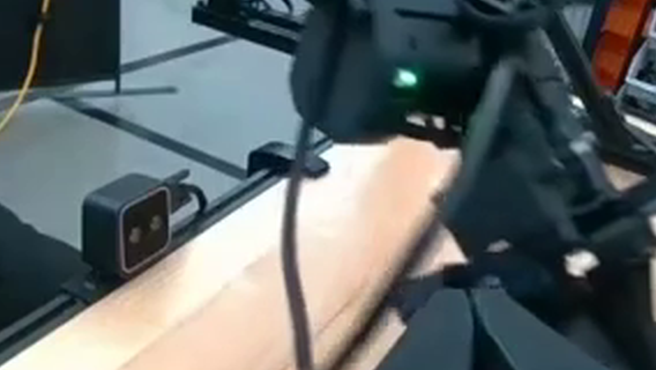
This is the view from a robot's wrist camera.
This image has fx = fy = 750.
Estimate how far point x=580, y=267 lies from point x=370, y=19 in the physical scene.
Just about 14.4 cm.
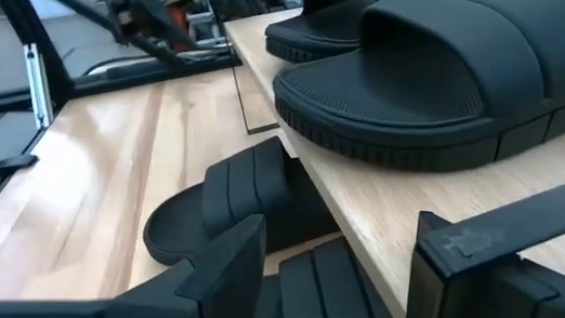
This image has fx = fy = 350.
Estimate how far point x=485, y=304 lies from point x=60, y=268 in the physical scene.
Just about 30.3 cm.
